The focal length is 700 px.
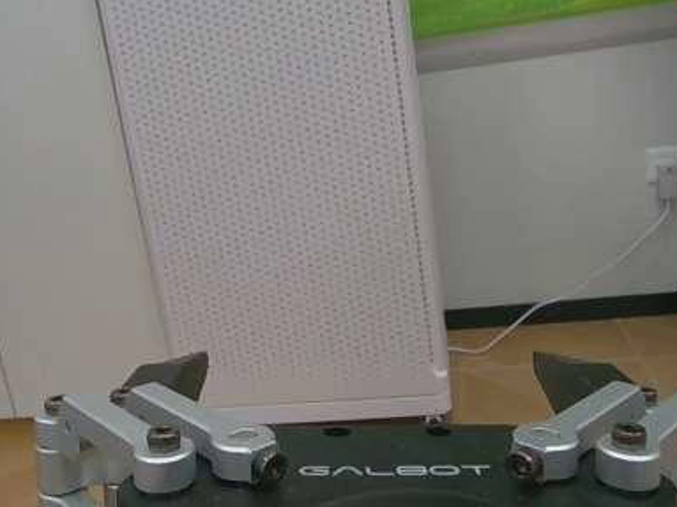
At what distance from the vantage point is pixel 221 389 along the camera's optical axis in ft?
4.627

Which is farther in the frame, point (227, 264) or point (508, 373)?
point (508, 373)

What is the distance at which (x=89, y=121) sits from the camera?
4.338ft

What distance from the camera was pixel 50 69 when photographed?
1.303m

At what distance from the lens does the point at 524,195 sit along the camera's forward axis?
1.739 m

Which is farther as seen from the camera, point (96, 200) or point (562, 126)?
point (562, 126)

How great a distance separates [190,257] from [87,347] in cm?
34.0

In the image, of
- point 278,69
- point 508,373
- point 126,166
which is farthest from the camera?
point 508,373

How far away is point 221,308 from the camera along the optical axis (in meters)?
1.362

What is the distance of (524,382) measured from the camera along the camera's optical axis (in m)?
1.554

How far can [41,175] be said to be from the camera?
4.501 feet

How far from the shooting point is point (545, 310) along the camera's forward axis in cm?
181.1

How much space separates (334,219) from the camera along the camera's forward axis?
127.7 centimetres

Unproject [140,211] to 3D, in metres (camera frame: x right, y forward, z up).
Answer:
(-0.382, 1.333, 0.084)

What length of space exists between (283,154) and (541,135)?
74.9 cm

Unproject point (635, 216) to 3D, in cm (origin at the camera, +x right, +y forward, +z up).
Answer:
(73.6, 171.2, 9.4)

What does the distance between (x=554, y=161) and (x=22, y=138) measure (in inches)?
47.69

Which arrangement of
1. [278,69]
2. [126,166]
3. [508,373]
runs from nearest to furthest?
[278,69], [126,166], [508,373]

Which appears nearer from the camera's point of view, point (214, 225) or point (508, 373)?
point (214, 225)

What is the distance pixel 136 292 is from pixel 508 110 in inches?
38.10

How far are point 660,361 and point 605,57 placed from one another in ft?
2.332

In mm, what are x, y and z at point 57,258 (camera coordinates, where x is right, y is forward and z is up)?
(-578, 1423, -9)

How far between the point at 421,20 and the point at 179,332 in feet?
2.992
